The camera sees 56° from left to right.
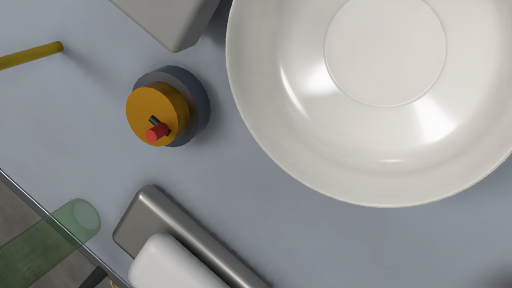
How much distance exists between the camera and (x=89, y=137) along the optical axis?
72.5 centimetres

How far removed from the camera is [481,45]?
17.17 inches

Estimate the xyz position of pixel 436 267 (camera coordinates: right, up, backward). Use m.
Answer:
(0.211, -0.144, -0.565)

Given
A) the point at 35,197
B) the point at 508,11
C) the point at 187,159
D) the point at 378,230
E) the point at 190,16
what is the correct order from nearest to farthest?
the point at 508,11 → the point at 190,16 → the point at 378,230 → the point at 187,159 → the point at 35,197

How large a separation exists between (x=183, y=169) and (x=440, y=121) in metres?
0.347

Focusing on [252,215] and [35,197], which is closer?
[252,215]

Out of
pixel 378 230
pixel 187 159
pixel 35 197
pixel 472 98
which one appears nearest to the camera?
pixel 472 98

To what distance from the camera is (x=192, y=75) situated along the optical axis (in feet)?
1.956

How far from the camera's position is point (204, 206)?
2.235ft

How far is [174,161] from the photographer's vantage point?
0.672 meters

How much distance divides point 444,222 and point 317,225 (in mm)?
152

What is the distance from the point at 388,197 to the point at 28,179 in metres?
0.628

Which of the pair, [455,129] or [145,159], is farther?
[145,159]

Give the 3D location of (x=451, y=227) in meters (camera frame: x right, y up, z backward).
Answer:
(0.218, -0.093, -0.538)

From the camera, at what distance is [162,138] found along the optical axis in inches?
23.08

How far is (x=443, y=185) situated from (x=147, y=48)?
38.9 cm

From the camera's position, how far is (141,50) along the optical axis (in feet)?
2.040

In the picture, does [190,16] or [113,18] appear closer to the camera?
[190,16]

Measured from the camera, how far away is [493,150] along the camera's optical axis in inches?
16.54

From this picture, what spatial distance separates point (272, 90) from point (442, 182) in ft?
0.642

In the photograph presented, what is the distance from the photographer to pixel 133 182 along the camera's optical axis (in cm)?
72.2

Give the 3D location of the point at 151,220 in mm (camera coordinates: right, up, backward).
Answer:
(-148, -109, -686)

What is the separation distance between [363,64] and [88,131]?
42.7 cm
